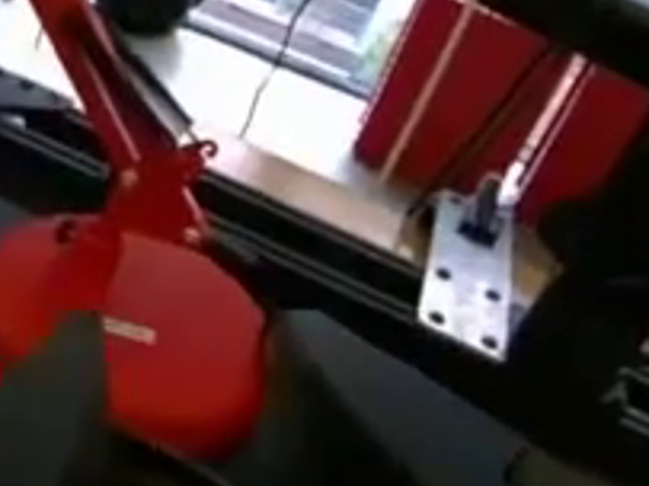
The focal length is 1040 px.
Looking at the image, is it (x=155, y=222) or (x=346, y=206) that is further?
(x=346, y=206)

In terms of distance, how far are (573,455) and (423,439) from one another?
53.2 cm

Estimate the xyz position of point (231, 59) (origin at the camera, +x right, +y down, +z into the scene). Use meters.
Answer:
(-0.282, -0.551, 3.119)

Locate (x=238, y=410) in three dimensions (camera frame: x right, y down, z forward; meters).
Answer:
(-0.039, 0.072, 0.456)

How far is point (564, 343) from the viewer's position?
58.5 cm

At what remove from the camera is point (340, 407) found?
0.082 meters

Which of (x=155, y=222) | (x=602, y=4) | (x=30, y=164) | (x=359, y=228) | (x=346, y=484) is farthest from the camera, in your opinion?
(x=602, y=4)

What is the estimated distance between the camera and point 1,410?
0.076 meters

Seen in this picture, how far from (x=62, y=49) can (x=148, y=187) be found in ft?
0.235

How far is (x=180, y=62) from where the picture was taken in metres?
2.954

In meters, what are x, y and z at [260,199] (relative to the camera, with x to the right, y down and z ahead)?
(-0.040, -0.026, 0.631)

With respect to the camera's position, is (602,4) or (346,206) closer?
(346,206)

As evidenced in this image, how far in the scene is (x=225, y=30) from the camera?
3233mm

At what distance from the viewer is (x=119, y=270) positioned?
19.17 inches

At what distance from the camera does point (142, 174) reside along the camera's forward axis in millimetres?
452

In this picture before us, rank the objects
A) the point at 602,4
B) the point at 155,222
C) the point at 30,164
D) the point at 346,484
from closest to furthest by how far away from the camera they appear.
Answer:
the point at 346,484 < the point at 155,222 < the point at 30,164 < the point at 602,4

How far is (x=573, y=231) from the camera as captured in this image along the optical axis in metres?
0.589

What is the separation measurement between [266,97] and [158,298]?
250.4 centimetres

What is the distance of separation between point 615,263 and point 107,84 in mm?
275

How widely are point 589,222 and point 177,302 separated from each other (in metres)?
0.222

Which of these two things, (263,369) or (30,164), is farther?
(30,164)

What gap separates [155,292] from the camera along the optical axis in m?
0.486

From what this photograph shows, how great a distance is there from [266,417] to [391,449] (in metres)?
0.406
